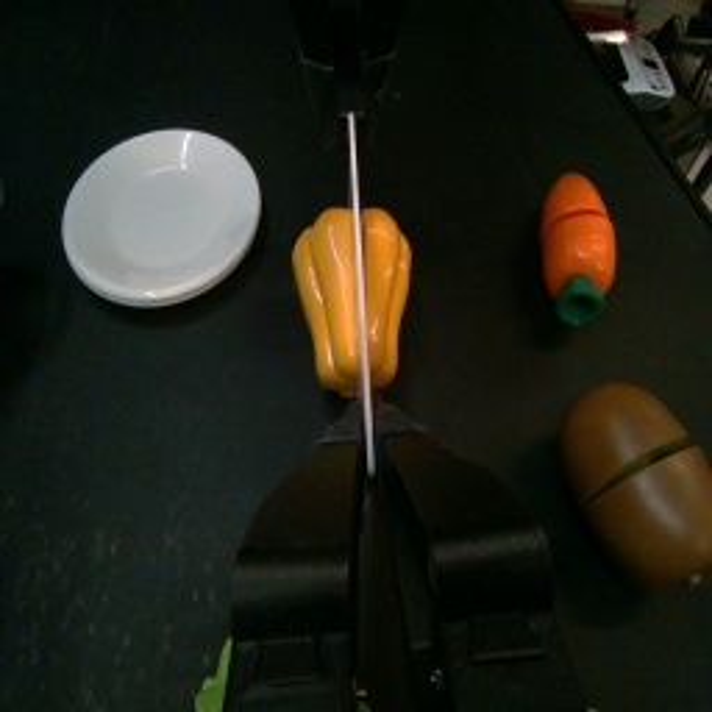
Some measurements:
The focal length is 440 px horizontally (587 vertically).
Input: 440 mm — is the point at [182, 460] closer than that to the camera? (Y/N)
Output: Y
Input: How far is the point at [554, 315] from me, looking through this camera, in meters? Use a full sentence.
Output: Looking through the camera, the point at [554, 315] is about 0.254 m away.
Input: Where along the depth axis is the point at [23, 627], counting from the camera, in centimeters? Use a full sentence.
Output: The range from the camera to the point at [23, 627] is 16.6 cm.
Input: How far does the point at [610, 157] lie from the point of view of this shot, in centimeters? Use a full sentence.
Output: The point at [610, 157] lies at roughly 32.3 cm from the camera.
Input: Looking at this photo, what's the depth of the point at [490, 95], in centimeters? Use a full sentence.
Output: The distance between the lens and the point at [490, 95] is 34.1 cm.
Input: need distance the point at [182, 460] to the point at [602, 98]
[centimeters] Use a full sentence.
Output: The estimated distance from the point at [602, 98] to the point at [182, 460] is 37.5 cm.
